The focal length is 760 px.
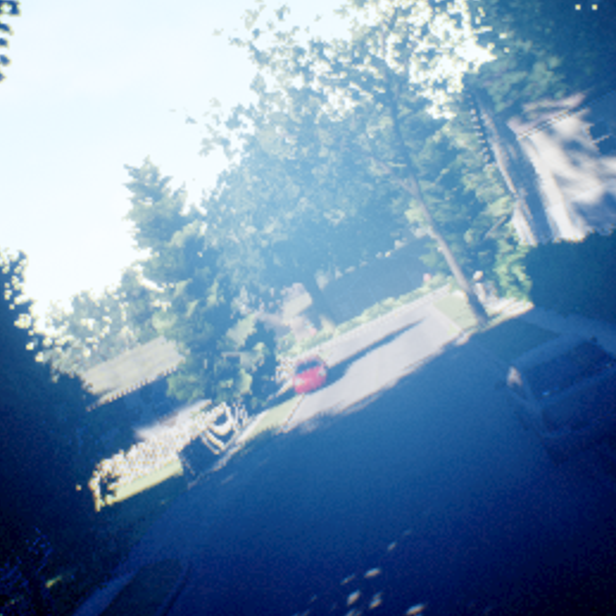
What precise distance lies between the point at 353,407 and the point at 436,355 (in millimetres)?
5454

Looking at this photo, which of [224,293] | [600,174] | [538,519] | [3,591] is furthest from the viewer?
[224,293]

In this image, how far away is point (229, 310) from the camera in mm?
43899

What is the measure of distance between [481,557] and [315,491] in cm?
887

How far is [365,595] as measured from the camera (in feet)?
41.5

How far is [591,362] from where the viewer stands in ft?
45.6

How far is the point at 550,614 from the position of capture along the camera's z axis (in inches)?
381

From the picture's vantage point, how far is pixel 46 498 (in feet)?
46.4

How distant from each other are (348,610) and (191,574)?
6.99 meters

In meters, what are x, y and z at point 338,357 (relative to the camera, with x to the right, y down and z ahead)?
(2.04, 3.14, 56.37)

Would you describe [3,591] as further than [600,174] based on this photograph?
No

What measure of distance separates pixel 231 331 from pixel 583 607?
35052 mm

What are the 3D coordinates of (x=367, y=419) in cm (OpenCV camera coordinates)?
(189, 350, 2695)

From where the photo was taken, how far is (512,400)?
52.6ft

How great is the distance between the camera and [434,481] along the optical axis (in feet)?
54.6

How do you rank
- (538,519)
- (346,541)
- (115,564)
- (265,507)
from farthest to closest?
(115,564)
(265,507)
(346,541)
(538,519)

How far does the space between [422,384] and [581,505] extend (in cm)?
1664

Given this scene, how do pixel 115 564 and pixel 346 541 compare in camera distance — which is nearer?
pixel 346 541

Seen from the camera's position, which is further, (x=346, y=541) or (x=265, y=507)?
(x=265, y=507)

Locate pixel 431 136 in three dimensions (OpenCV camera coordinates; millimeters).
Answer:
(8576, -12111, 52639)

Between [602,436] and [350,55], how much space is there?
2675 centimetres

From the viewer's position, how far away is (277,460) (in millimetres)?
27382

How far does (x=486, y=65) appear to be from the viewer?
3243cm
